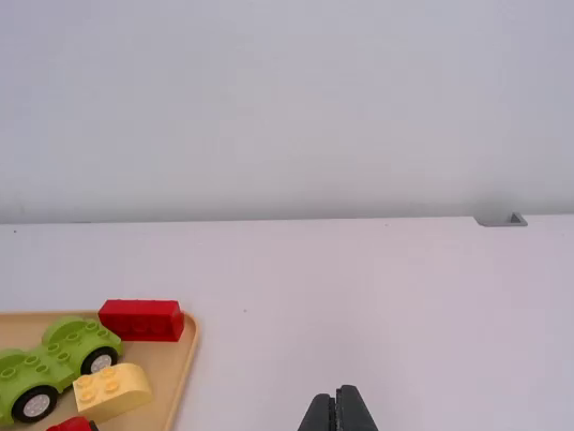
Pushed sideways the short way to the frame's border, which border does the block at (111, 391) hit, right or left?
Left.
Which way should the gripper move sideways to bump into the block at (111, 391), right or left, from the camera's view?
Left.
